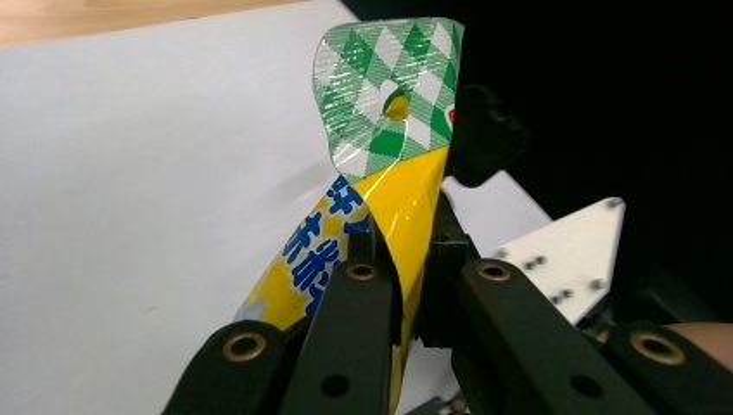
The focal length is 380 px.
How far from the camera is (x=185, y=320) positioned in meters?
0.254

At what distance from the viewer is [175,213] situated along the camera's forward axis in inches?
11.32

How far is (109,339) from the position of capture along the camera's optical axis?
0.228 m

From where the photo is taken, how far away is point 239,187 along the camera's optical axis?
0.327 meters

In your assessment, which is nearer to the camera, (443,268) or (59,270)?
(443,268)

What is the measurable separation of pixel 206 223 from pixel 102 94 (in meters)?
0.139

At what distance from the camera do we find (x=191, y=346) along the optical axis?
9.78 inches

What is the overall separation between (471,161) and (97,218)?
290 millimetres

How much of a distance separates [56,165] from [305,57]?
293 millimetres

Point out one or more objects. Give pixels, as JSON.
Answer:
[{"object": "pouch", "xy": [389, 111]}]

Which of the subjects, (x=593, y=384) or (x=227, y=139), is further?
(x=227, y=139)

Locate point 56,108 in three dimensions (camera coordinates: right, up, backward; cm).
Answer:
(-23.4, 7.5, -28.1)

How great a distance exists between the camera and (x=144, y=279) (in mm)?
254

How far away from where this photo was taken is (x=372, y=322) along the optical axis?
6.1 centimetres

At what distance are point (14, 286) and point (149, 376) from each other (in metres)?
0.093

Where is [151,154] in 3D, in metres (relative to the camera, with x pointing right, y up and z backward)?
(-0.174, 0.043, -0.301)

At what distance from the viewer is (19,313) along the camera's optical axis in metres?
0.213

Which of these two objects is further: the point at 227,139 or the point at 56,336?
the point at 227,139
